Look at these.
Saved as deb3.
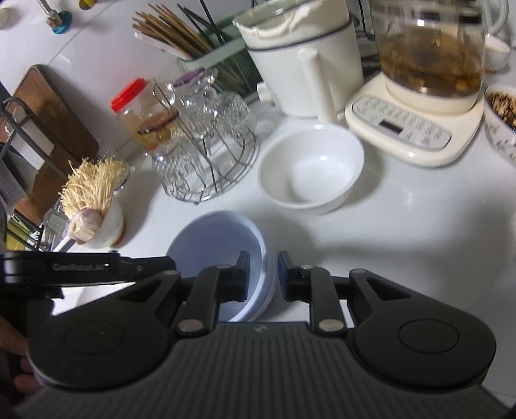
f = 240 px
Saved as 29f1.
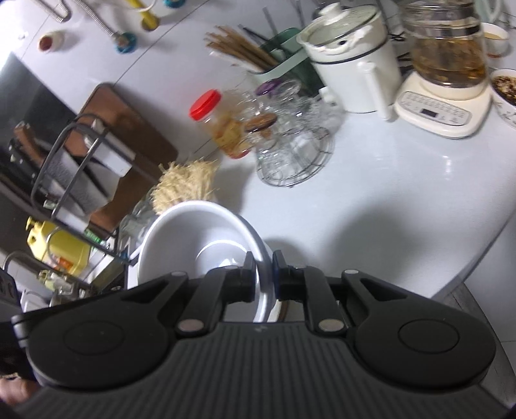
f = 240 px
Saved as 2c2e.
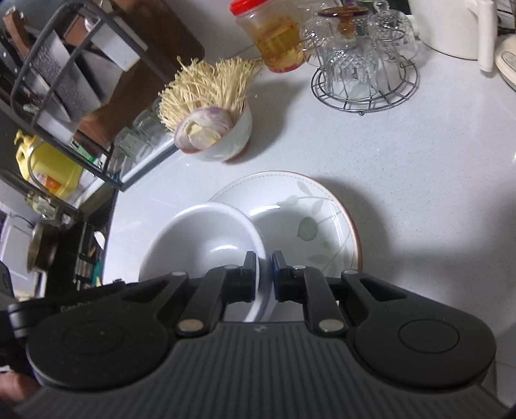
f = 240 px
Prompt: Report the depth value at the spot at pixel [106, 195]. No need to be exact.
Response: About 58 centimeters.

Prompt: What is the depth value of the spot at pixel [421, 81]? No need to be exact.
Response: About 25 centimeters.

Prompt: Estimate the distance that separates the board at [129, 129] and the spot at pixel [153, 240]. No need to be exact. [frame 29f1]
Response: About 47 centimeters.

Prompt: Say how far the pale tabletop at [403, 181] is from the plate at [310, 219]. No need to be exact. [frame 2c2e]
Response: About 11 centimeters.

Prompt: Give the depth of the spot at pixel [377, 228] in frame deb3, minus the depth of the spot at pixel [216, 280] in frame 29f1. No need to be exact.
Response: 14 centimeters.

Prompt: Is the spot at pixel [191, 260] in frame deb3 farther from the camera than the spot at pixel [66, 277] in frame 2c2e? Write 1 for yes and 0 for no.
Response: 0

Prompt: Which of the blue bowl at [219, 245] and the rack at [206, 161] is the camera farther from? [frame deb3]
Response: The rack.

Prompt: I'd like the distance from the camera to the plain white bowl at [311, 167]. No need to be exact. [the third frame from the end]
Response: About 30 centimeters.

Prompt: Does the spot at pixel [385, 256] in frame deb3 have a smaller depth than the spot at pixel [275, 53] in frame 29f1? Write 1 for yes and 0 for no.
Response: 1

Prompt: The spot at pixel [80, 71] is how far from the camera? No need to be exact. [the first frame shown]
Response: About 35 centimeters.

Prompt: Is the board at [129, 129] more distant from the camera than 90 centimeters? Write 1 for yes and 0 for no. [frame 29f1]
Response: 0

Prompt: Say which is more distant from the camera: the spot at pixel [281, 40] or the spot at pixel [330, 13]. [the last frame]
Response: The spot at pixel [281, 40].

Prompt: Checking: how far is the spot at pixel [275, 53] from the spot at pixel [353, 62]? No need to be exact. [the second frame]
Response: About 21 centimeters.

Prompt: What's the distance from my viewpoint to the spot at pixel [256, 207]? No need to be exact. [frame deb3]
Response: About 30 centimeters.

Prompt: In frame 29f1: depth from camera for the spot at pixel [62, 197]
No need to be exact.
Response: About 42 centimeters.

